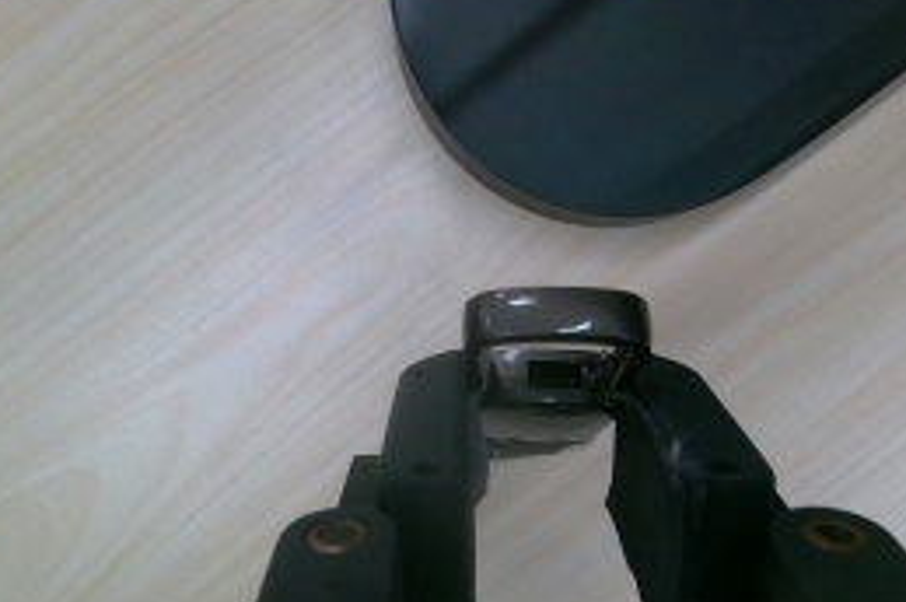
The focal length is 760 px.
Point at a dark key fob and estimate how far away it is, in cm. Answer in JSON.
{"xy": [557, 327], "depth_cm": 10.3}
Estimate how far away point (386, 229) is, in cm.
26.4
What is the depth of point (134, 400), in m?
0.264
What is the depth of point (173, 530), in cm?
26.7
